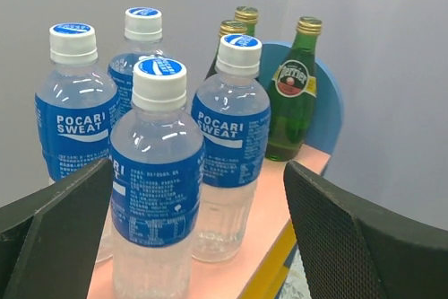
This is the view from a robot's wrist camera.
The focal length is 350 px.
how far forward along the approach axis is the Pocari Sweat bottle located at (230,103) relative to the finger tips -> Still 9.2 cm.
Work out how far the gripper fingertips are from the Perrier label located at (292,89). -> The Perrier label located at (292,89) is 30.6 cm away.
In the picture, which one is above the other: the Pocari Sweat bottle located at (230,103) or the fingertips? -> In the picture, the Pocari Sweat bottle located at (230,103) is above the fingertips.
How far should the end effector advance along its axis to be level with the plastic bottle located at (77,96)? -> 8.6 cm.
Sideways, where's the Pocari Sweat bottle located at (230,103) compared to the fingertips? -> I'd say 2.4 cm to the right.
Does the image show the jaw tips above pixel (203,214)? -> Yes.
